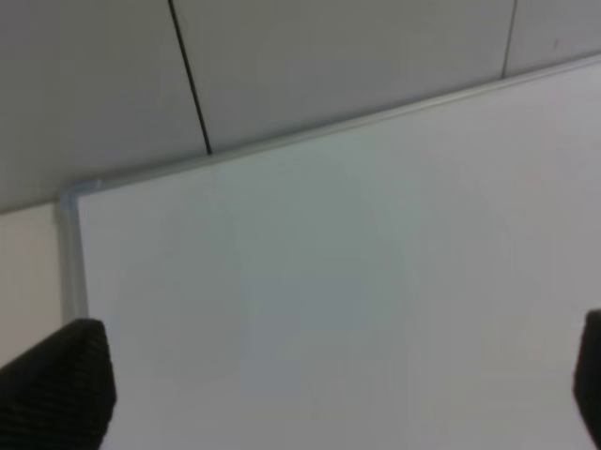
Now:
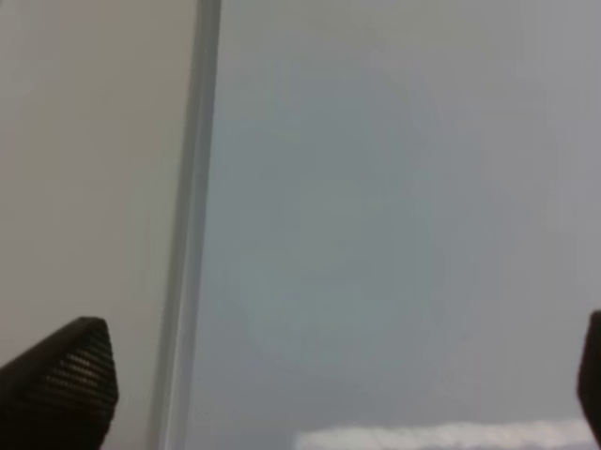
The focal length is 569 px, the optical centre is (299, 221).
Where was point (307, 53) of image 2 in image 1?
[160, 263]
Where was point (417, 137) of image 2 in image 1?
[277, 320]
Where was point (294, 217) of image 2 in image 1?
[176, 433]
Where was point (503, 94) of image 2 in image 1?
[341, 264]
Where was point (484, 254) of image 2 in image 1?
[360, 420]
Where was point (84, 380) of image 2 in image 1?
on the gripper
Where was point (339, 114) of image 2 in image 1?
[201, 315]
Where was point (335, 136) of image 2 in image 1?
[202, 337]
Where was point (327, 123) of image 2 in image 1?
[191, 326]
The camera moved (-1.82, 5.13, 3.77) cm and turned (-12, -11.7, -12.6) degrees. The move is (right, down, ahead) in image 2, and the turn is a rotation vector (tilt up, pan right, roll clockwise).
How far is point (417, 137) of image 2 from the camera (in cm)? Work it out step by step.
In image 1: (277, 320)
Lens distortion: small
With the camera's turn undone = (277, 320) rotated by (12, 11.7, 12.6) degrees = (385, 206)
Disparity in y = 206 - 137 = 69 px
Pixels from centre = 206 - 221 = -15 px
Depth = (focal length * move down - pixels from centre * move ahead) / disparity = (569 * 5.13 - (-15) * 3.77) / 69 = (2918.97 - (-56.55)) / 69 = 2975.52 / 69 = 43.1 cm
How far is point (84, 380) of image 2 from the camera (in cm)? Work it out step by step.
In image 1: it moves with the camera, so can't triangulate
Depth ≈ 11.1 cm
